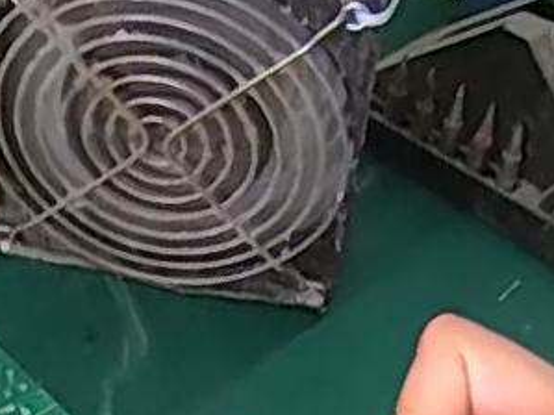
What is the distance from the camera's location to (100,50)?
0.32 meters

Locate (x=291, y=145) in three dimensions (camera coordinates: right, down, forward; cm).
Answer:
(0.4, -1.8, 33.0)

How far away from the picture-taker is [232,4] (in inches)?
11.94

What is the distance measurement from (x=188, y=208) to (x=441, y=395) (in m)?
0.13

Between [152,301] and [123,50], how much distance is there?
9.3 cm

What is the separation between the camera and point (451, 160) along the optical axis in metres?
0.42

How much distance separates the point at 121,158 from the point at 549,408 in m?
0.16

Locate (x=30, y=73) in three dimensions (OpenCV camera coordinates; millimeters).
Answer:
(-72, -39, 331)

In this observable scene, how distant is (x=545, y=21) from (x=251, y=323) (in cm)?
14.2

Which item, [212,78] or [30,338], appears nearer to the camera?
[212,78]

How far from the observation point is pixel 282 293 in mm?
373

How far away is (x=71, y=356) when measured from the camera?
351 mm

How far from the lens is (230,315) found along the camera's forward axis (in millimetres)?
376

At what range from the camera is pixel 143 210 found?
357 millimetres

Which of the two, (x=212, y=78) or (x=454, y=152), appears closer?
(x=212, y=78)

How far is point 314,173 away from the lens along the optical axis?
33.4cm

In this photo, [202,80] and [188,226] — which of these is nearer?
[202,80]

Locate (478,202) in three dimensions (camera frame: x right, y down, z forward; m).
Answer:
(0.073, -0.002, 0.417)

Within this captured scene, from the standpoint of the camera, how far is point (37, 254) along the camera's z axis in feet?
1.25

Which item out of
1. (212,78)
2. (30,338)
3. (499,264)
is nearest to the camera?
(212,78)

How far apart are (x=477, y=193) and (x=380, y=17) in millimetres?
130

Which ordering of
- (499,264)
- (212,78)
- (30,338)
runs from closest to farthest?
(212,78), (30,338), (499,264)

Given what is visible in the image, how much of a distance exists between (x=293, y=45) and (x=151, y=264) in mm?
99
